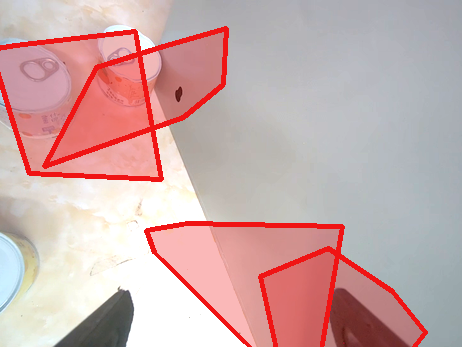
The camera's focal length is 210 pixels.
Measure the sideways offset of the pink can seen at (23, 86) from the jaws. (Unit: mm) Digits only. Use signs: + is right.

-199

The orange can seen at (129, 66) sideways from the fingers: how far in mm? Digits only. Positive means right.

-123

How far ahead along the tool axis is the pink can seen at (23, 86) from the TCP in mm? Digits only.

166

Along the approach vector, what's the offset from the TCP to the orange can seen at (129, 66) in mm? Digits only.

244

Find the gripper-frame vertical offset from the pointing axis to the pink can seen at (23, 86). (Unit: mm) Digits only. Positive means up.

72

